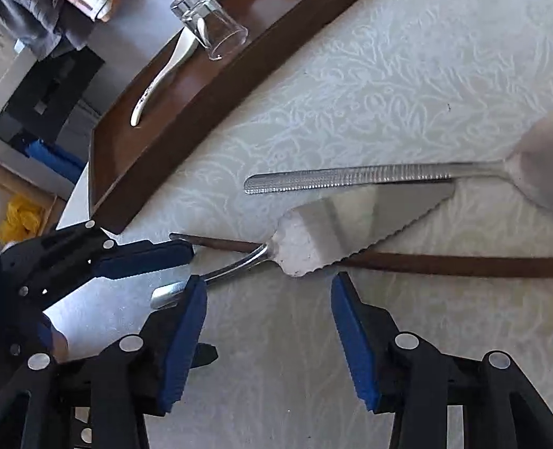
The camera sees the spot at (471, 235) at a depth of 4.3 inches.
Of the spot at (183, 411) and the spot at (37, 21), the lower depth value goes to the spot at (183, 411).
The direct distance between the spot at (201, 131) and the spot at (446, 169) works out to 6.8 inches.
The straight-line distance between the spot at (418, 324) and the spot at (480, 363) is 1.5 inches.
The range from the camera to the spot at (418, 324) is 4.3 inches.
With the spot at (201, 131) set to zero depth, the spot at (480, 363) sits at -6.2 inches.
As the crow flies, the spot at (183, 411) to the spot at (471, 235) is 6.3 inches.
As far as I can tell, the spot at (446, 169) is 4.9 inches from the camera.
